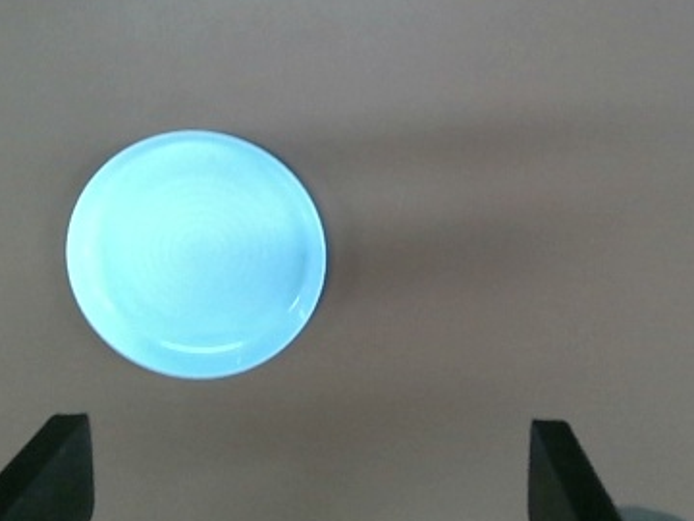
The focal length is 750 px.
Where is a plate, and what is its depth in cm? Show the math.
Pixel: (197, 249)
Opposite edges: (66, 254), (324, 254)
Span in pixels = 324 − 66 = 258 px
Real span ≈ 18.7 cm
Depth = focal length × real span / span in pixels = 750 × 18.7 / 258 = 54.4 cm
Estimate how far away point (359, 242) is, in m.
0.559
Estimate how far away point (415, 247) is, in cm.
56.2
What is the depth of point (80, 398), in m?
0.573
